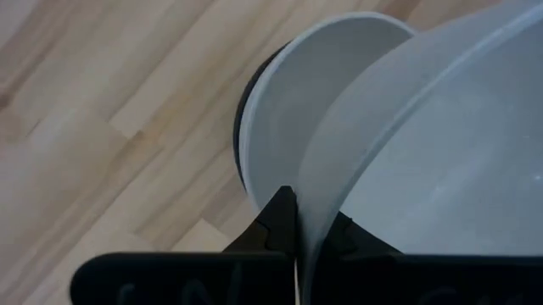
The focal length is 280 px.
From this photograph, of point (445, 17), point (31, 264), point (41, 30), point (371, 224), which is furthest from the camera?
point (445, 17)

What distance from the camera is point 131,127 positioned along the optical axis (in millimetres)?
236

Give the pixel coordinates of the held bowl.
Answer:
[441,152]

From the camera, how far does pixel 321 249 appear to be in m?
0.068

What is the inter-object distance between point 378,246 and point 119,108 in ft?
0.775

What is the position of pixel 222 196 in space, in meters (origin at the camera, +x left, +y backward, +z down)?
(0.049, -0.265, 0.040)

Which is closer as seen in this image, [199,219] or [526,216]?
[526,216]

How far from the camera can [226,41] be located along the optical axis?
0.238 metres

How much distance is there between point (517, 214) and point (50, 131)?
0.321 metres

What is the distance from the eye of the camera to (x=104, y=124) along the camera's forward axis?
23.1 centimetres

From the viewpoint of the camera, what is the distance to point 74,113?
0.736 ft

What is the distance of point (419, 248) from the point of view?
0.140m

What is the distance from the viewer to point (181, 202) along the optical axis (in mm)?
258

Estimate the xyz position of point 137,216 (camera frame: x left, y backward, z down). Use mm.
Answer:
(126, -252, 57)

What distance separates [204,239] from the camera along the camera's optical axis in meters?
0.270

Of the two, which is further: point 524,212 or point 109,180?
point 109,180

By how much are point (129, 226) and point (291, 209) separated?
224 millimetres

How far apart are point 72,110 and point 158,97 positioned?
0.069 m
